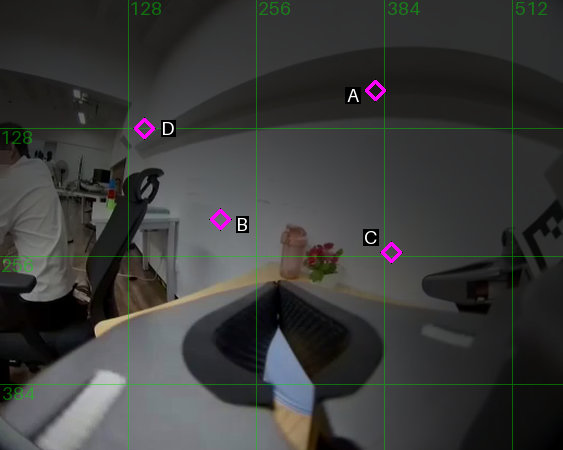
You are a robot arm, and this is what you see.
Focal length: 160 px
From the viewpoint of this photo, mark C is 46.6 centimetres away.
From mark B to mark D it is 175.2 centimetres.
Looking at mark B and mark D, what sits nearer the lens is mark B.
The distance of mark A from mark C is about 55.5 centimetres.
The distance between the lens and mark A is 42.2 centimetres.
